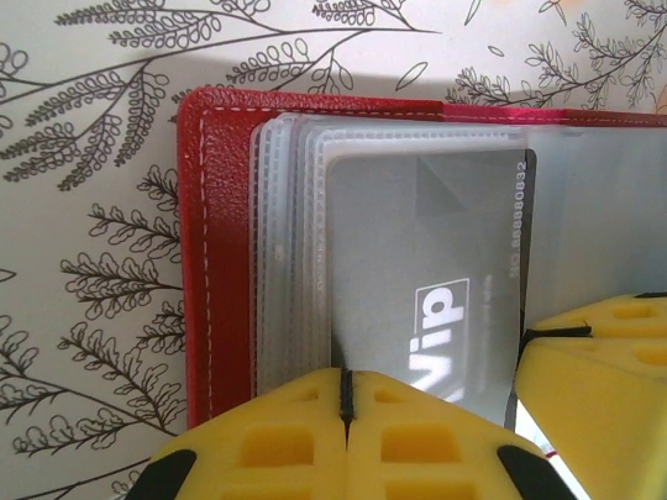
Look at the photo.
Question: does the tool need to go right to center on the grey credit card at (424, 227)
A. No
B. Yes
Answer: B

Question: Measure how far the red card holder at (218, 119) sits above or below the gripper's centerline in the wrist view.
A. up: 2 inches
B. down: 2 inches
Answer: A

Question: Gripper needs to go left or right to reach the red card holder at (218, 119)?
A. right
B. left
Answer: B

